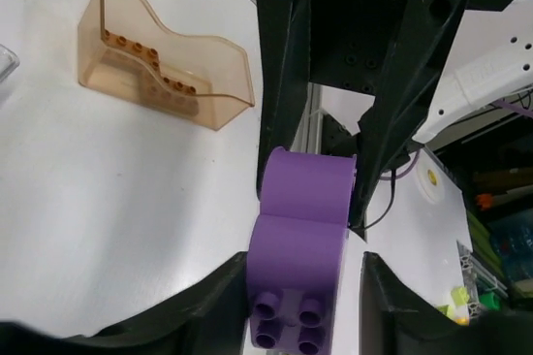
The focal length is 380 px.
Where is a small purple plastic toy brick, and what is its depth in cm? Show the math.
Pixel: (296, 247)
Endpoints: (282, 351), (309, 154)
Span in pixels = √((309 − 282)² + (351 − 154)²) = 199 px
Physical span ≈ 7.3 cm
Distance = focal length × physical span ÷ span in pixels = 380 × 7.3 ÷ 199 = 13.9 cm
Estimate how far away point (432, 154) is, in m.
1.029
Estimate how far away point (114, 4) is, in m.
0.346
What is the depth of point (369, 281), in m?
0.115
